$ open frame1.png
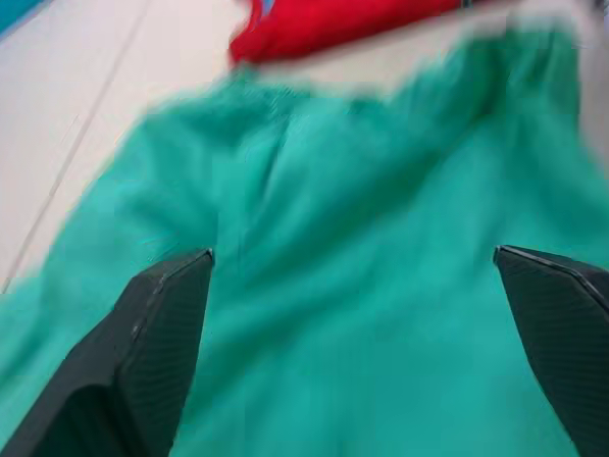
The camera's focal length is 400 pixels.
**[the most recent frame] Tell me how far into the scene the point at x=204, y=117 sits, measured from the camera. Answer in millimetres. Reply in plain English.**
It's about 219 millimetres away.

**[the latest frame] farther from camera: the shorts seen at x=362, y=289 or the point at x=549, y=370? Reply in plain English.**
The shorts seen at x=362, y=289 is more distant.

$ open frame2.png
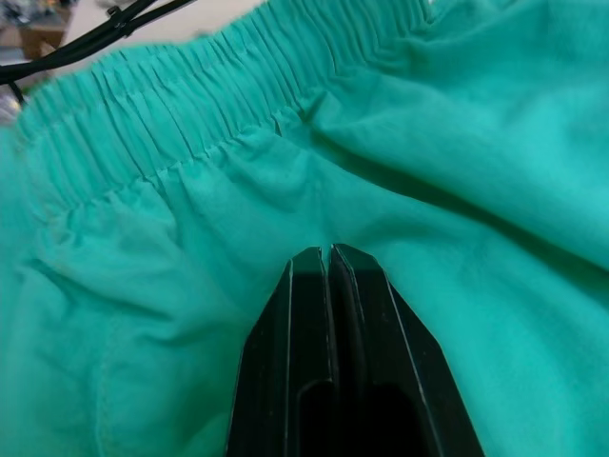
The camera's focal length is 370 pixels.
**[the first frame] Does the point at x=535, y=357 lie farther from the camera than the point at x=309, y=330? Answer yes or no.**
no

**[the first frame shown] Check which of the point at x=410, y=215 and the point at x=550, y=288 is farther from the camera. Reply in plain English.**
the point at x=410, y=215

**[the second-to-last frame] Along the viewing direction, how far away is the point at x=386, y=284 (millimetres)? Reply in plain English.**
The depth is 160 millimetres.

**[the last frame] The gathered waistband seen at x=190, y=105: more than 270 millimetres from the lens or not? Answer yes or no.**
no

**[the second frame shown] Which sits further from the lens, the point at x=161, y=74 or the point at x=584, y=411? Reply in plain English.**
The point at x=161, y=74, I'd say.

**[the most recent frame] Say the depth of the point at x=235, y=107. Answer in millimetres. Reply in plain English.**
Its depth is about 118 millimetres.

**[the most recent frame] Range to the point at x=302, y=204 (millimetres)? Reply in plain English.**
107 millimetres from the camera.

